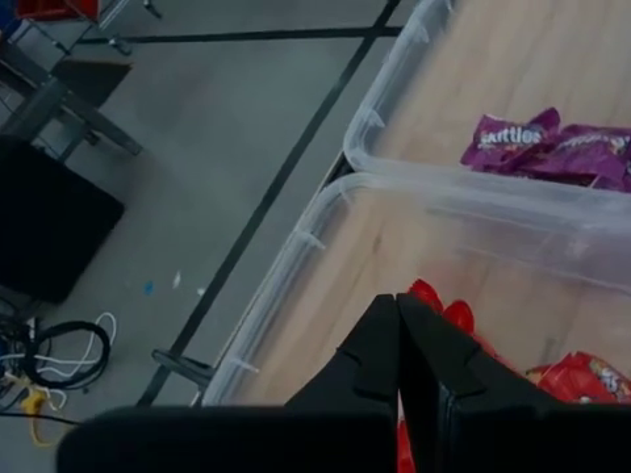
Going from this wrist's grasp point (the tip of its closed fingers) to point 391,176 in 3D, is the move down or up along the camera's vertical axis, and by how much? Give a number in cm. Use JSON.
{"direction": "up", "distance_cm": 5.7}

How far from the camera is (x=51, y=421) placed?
1.799 meters

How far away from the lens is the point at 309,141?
1.882 m

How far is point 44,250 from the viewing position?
82.55 inches

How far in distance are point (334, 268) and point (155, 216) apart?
1917 mm

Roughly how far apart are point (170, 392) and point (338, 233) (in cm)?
137.5

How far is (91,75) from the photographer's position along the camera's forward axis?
3497mm

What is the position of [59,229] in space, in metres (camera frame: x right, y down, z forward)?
(-1.218, -0.034, 2.130)

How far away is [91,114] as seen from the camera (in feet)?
7.890

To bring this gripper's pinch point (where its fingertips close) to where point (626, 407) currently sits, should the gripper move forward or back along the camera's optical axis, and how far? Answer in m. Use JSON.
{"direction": "back", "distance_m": 0.075}

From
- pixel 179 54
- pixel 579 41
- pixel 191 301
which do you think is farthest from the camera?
pixel 179 54

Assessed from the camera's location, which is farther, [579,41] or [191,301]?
[191,301]

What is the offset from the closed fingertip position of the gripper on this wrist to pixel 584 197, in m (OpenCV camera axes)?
(0.112, -0.039, 0.088)

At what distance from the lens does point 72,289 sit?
86.78 inches

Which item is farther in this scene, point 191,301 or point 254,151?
point 254,151

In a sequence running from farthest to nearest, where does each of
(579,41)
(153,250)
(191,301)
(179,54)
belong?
(179,54), (153,250), (191,301), (579,41)

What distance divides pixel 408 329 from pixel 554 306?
0.280m

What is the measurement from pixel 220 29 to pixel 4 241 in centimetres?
179.9

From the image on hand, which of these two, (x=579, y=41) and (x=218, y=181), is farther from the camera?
(x=218, y=181)

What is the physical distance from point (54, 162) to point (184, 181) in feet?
1.880

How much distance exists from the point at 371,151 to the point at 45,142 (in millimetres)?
2806

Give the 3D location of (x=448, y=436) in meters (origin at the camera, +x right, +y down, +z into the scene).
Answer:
(0.019, 0.029, 0.060)

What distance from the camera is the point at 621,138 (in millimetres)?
297

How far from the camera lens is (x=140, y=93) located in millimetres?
2944

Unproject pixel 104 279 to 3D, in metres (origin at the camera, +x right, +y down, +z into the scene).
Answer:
(-1.005, 0.205, 2.115)

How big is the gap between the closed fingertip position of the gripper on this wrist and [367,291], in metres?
0.291

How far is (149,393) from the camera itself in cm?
162.0
